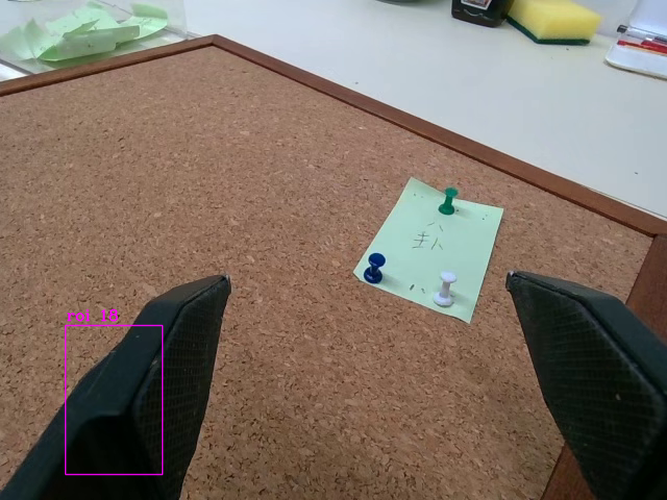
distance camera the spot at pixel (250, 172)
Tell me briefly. Depth: 22.2 cm.
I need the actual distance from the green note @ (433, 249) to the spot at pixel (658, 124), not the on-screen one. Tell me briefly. Roughly 28.8 cm in a straight line.
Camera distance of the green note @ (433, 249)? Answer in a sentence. The camera is 18.8 cm from the green note @ (433, 249).
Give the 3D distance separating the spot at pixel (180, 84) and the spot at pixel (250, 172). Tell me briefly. Roughly 13.0 cm.
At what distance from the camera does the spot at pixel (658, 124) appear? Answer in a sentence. It's 33.4 cm away.
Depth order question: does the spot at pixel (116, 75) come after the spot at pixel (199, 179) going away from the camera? yes
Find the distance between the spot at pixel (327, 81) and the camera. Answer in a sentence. It's roughly 31.8 cm from the lens.
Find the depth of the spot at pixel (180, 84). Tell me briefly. Depth: 30.0 cm.
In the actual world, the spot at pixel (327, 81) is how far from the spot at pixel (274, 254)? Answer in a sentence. It's about 19.5 cm.
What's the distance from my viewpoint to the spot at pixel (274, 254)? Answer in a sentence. Its depth is about 17.8 cm.
